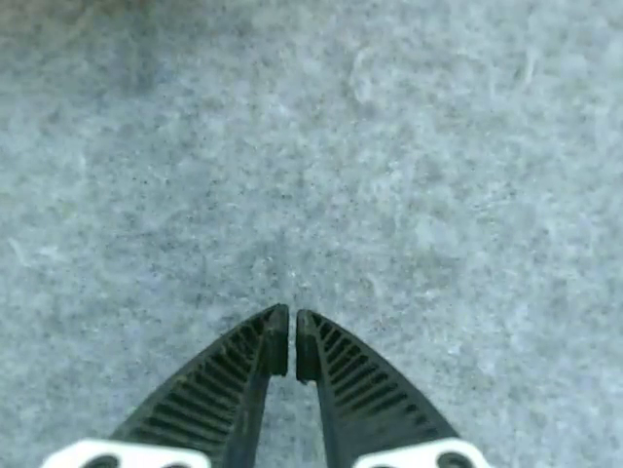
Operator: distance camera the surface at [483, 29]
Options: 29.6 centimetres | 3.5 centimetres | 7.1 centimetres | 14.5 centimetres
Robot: 14.5 centimetres
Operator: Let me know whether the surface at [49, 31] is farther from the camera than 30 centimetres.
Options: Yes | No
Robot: No
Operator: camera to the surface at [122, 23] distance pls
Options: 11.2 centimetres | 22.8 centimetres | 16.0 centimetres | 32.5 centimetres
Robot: 16.0 centimetres
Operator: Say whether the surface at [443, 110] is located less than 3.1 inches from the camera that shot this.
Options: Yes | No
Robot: No
